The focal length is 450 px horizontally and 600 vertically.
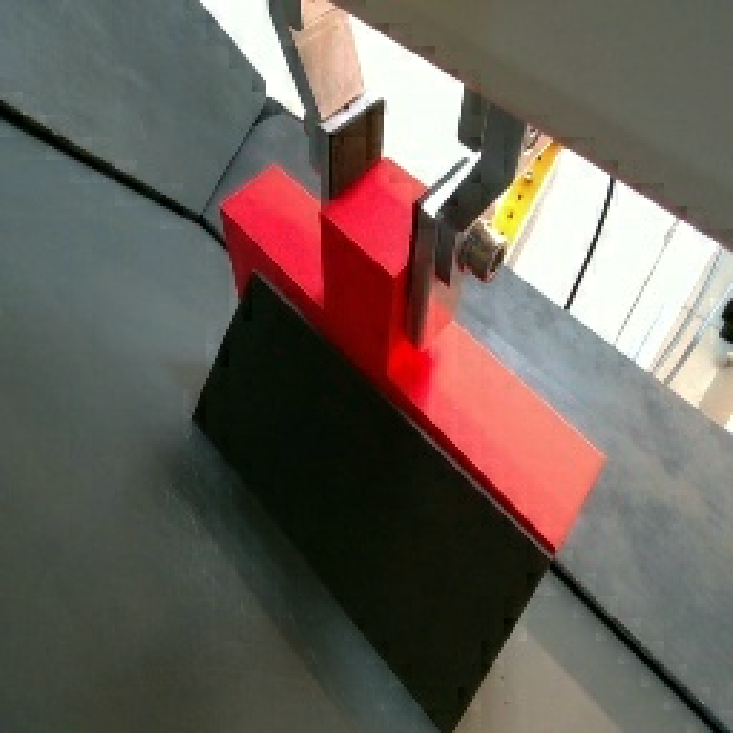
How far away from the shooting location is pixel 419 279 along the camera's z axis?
0.121 m

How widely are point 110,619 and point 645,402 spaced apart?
439mm

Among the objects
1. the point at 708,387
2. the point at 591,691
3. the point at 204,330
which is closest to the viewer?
the point at 591,691

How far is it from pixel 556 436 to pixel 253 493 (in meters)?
0.101

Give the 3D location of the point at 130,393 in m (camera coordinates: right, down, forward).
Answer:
(-0.079, 0.006, 0.155)

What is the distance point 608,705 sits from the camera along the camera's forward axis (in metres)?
0.208

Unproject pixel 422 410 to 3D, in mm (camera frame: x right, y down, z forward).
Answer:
(20, 10, 138)

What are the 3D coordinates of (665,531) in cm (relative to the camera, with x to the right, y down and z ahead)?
(23.5, 9.3, 33.9)

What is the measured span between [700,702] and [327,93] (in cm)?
35.1

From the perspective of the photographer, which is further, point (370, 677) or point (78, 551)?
point (370, 677)

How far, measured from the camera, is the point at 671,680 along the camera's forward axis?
0.291 metres

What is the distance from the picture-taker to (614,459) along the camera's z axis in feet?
1.206

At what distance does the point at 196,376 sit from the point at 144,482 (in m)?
0.078

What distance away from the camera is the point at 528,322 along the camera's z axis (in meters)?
0.440

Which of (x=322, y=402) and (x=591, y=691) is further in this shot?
(x=591, y=691)

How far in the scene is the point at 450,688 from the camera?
0.409ft

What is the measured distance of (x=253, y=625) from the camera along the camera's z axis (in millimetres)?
112

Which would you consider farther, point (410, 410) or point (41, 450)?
point (410, 410)

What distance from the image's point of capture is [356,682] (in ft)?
0.390

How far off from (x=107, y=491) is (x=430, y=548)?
88 mm

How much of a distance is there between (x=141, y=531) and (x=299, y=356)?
0.206 feet

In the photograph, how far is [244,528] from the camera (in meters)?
0.139

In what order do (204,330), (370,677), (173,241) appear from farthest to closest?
1. (173,241)
2. (204,330)
3. (370,677)
